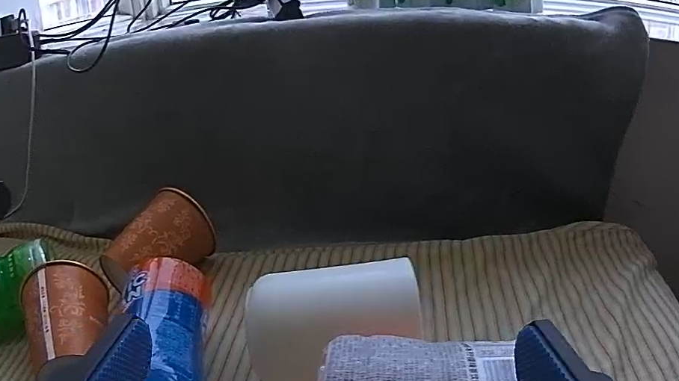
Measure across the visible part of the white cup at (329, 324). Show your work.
Real size ≈ 9.9 cm
Opposite edges: (246, 335), (420, 314)
Apparent size = √((420 − 246)² + (335 − 314)²) = 175 px
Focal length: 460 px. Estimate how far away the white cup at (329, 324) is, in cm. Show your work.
Distance from the camera = focal length × real size ÷ apparent size = 460 × 9.9 ÷ 175 = 26.0 cm
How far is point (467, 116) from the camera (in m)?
0.413
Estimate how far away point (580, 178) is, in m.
0.426
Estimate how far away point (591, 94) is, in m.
0.386
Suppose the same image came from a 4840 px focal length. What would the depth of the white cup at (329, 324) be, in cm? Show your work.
Distance from the camera = focal length × real size ÷ apparent size = 4840 × 9.9 ÷ 175 = 273.8 cm
